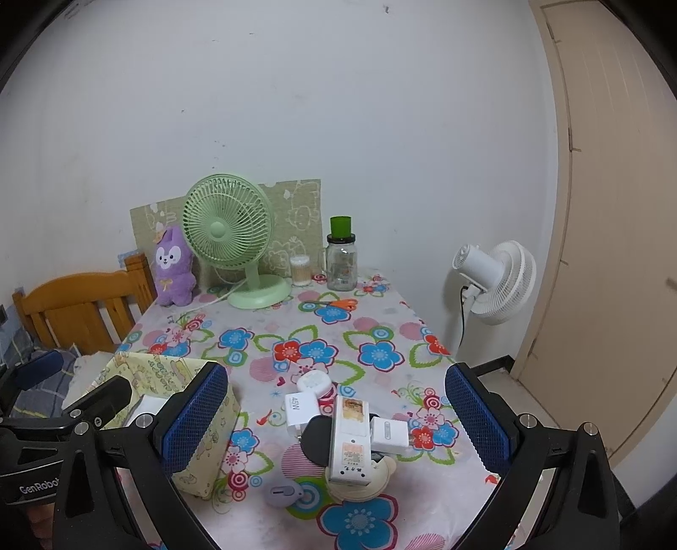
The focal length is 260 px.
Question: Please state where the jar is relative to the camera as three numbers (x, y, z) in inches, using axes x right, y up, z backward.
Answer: (0.6, 2.2, -25.9)

